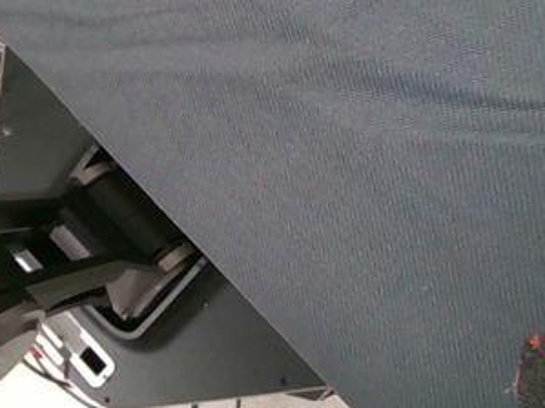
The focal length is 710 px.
please estimate depth for the point at (13, 102)
Give it in inches.

38.4 in

distance camera the point at (480, 163)
Give it in inches.

6.7 in

Of the two, the point at (307, 181) and the point at (163, 377), which is closest to the camera?

The point at (307, 181)

Depth of the point at (358, 199) from the viewer (inches)?

7.2 in

Depth to the point at (144, 31), please. Give it in inches.

7.6 in

The point at (133, 159) is less than 6 in from camera, true?

No

